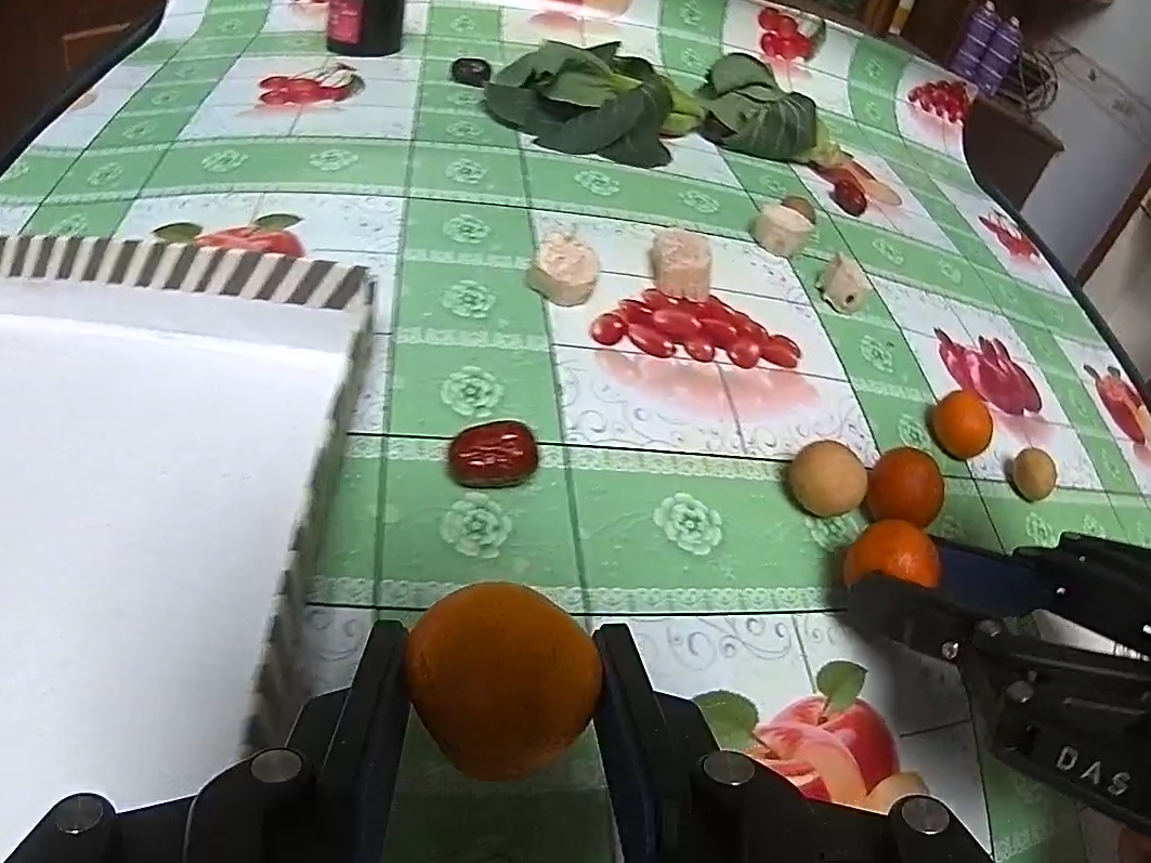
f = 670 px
1. How much is the width of the orange at column 502, row 675? No need to be exact. Write numbers in words.
One inch.
